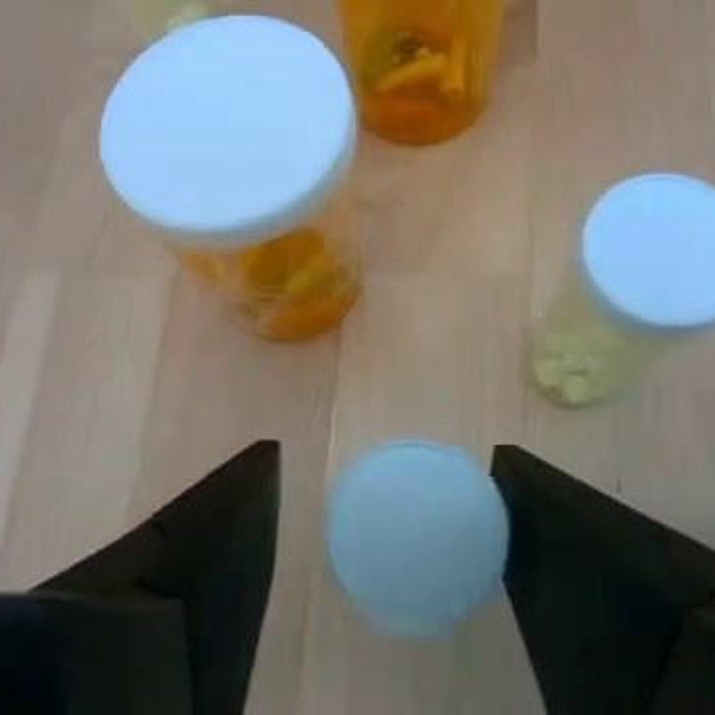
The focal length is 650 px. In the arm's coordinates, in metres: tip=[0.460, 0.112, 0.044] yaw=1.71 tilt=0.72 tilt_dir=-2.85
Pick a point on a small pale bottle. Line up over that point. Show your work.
Small pale bottle: at (418, 537)
Where the gripper would land: (389, 475)
Offset right in the picture ≈ 0.004 m
Offset up in the picture ≈ -0.012 m
Picture right, in the arm's axes = (cos(yaw), sin(yaw)) = (cos(1.71), sin(1.71)) = (-0.139, 0.990)
Picture up, in the arm's axes = (-sin(yaw), cos(yaw)) = (-0.990, -0.139)
Move = offset right × picture right + offset up × picture up = 0.004 × (-0.139, 0.990) + (-0.012) × (-0.990, -0.139) = (0.011, 0.006) m
Goal = tip + move = (0.460, 0.112) + (0.011, 0.006) = (0.471, 0.118) m
Length of the move = √(0.011² + 0.006²) = 0.013 m
Lined up before the move (within 0.02 m)? 0.013 < 0.02, so yes
